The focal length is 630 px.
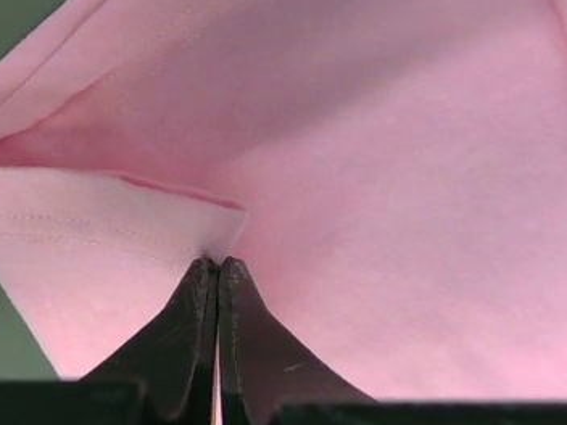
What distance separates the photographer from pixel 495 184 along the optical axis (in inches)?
7.37

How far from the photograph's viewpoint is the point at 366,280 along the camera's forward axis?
0.199 m

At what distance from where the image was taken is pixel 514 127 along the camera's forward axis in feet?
0.590

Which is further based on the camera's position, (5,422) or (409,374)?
(409,374)

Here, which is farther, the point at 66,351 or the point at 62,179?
the point at 66,351

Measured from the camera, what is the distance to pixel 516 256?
0.199 metres

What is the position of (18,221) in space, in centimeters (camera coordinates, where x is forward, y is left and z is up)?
(18.0, 7.9, -0.3)

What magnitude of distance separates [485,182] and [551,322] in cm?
5.7

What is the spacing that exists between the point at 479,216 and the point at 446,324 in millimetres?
39

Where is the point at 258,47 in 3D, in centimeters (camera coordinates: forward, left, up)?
(16.5, 0.7, 4.3)

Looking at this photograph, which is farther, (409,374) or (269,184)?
(409,374)

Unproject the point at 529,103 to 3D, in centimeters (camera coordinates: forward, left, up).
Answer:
(17.7, -6.6, 3.0)

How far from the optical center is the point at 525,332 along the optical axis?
0.212m

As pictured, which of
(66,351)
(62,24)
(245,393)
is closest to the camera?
(245,393)

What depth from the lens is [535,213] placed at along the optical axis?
7.58 inches

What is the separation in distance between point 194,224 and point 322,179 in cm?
3.9

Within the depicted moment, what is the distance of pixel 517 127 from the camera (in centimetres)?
18.0

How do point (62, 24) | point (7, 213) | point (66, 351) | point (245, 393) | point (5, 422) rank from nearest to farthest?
point (5, 422)
point (245, 393)
point (62, 24)
point (7, 213)
point (66, 351)

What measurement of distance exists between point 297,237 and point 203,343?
100 millimetres

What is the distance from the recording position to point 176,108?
0.170m

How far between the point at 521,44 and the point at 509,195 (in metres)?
0.044

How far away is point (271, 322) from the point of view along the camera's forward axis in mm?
103

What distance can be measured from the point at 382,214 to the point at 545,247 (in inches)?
2.01
